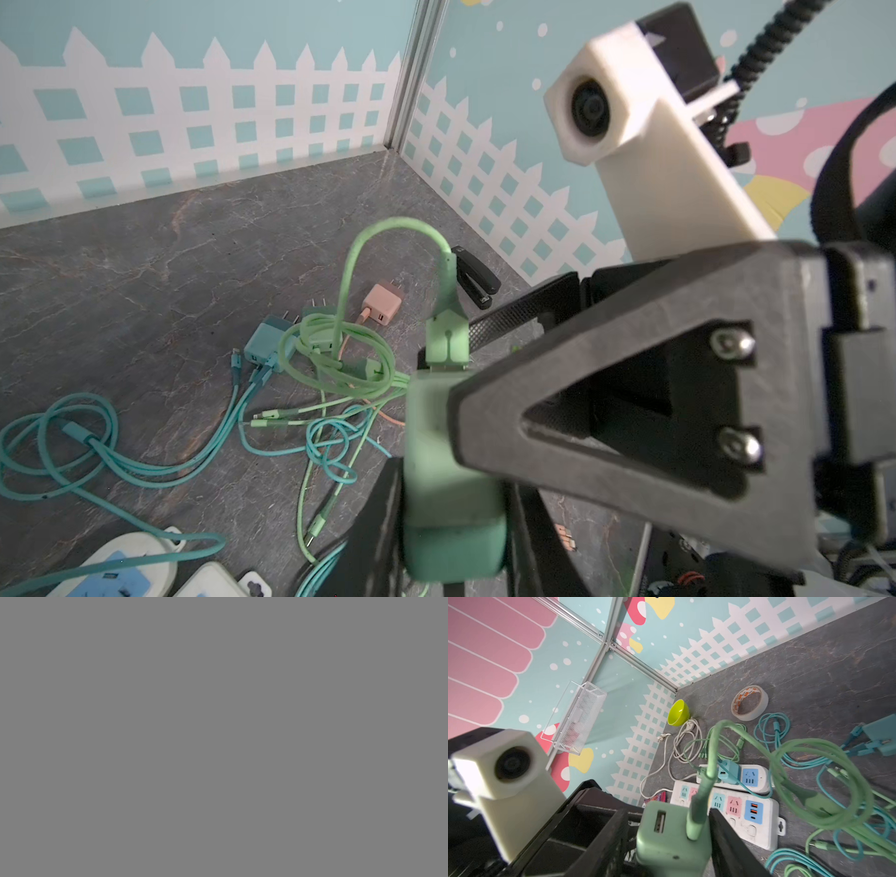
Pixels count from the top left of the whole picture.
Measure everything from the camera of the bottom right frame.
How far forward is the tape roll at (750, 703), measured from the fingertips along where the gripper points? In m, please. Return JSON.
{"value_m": 0.365}
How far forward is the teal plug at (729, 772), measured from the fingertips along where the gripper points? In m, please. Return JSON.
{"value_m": 0.197}
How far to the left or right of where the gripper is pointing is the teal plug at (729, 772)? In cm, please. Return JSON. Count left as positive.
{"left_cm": -12.5}
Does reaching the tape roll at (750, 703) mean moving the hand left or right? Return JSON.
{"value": "right"}
